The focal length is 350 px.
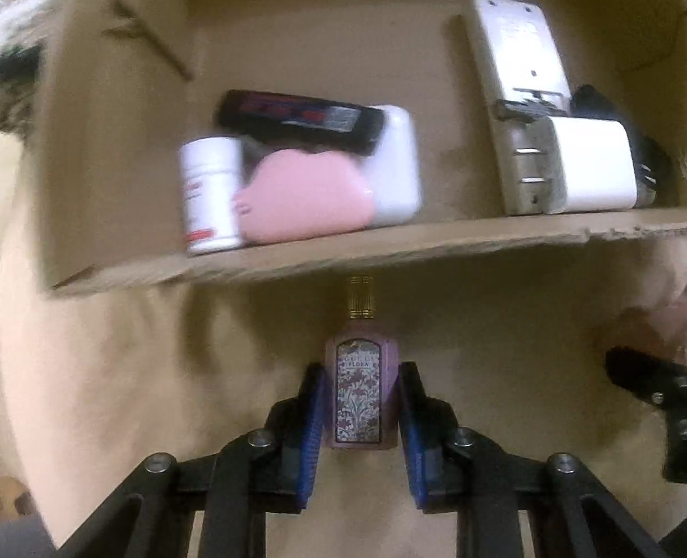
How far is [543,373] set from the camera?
135mm

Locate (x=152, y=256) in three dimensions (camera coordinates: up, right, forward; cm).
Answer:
(0.7, -6.3, 10.2)

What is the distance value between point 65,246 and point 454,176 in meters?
0.154

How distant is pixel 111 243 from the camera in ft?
0.263

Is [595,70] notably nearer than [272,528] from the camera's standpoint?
No

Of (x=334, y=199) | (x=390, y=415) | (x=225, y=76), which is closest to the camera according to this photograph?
(x=390, y=415)

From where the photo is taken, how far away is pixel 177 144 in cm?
12.8

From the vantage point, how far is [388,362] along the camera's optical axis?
0.366 ft

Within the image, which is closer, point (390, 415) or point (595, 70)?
point (390, 415)

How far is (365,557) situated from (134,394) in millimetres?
132

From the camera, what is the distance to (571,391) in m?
0.132

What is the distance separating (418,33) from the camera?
148mm

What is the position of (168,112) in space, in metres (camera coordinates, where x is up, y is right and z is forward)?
(0.069, -0.073, 0.119)

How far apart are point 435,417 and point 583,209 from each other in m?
0.107

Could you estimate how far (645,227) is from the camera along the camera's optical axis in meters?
0.066

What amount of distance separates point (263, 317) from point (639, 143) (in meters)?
0.227

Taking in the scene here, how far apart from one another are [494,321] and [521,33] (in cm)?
15.0

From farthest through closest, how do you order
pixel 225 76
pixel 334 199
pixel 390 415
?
1. pixel 225 76
2. pixel 334 199
3. pixel 390 415

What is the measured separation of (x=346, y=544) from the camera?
0.399ft

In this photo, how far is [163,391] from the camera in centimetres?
13.9

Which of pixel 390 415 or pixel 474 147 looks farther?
pixel 474 147

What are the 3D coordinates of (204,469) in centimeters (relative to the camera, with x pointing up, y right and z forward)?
(-4.5, -3.4, 6.9)

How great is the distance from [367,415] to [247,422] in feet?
0.192
